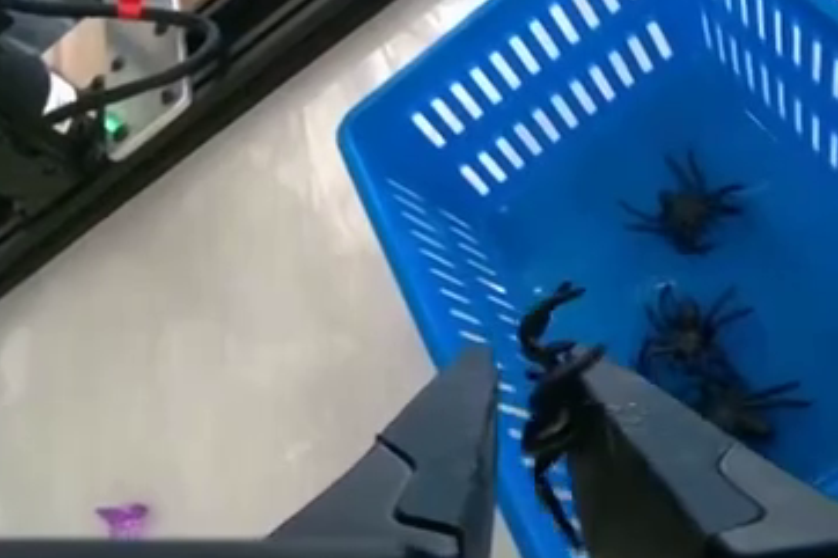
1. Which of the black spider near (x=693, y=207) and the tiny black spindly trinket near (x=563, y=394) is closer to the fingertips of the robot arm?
tiny black spindly trinket
